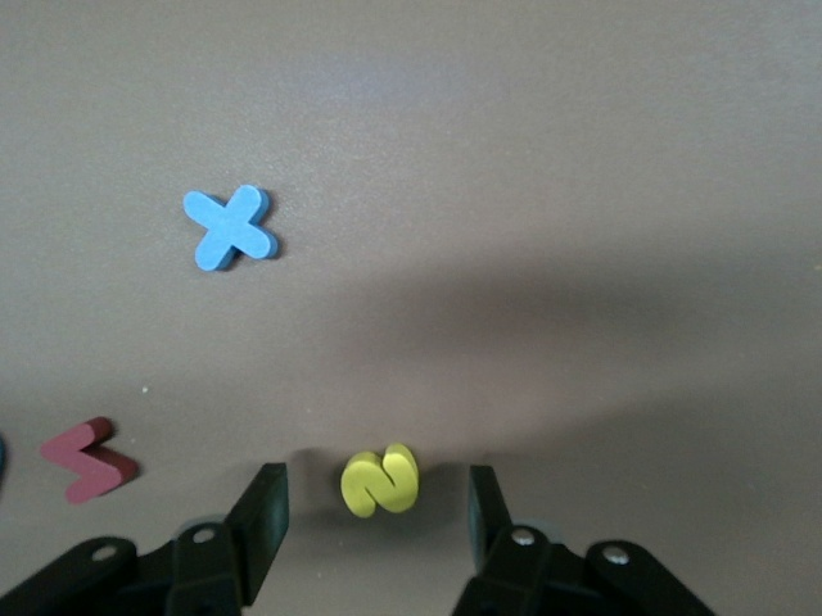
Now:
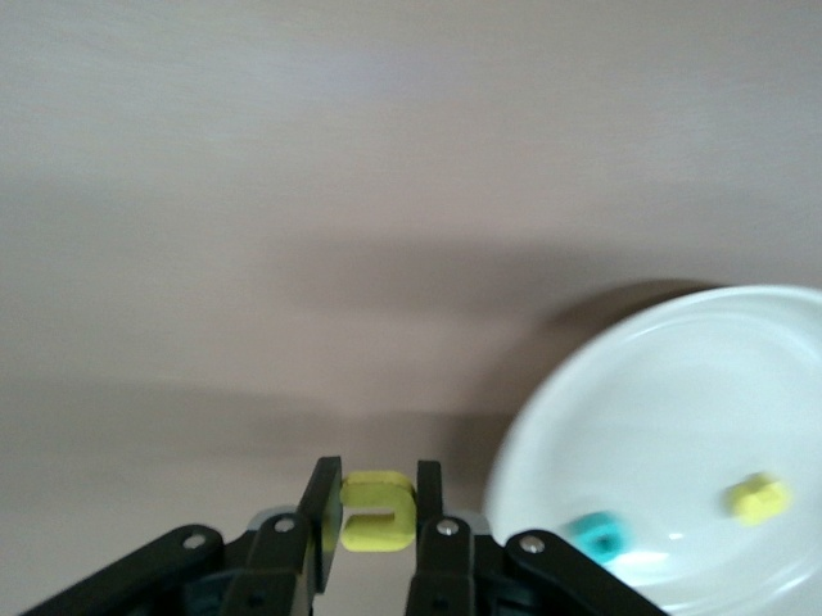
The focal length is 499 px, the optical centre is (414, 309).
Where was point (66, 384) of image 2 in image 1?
[671, 325]
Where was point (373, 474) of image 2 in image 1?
moved
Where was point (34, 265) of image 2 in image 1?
[608, 171]
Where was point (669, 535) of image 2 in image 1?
out of view
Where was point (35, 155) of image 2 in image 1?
[591, 27]
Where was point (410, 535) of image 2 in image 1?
moved
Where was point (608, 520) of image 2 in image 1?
out of view
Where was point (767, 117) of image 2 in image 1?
out of view
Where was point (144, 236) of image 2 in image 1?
[744, 81]
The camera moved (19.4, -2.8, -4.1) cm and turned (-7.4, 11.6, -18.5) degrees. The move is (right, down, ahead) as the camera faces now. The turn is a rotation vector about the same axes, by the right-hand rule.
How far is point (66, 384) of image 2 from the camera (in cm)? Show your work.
Match in image 1: (671, 325)
Lens distortion: small
Without the rotation = (671, 325) rotated by (7.4, -11.6, 18.5) degrees = (548, 322)
Shift in x = 548 - 66 = 482 px
Pixels from centre = 548 - 414 = 134 px
Depth = (focal length · move right - pixels from centre · move ahead) / shift = (499 · 19.4 - 134 · (-4.1)) / 482 = (9680.6 - (-549.4)) / 482 = 10230 / 482 = 21.2 cm
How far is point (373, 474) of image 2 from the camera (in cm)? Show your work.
Match in image 1: it moved, so can't triangulate
Estimated depth ≈ 15.6 cm
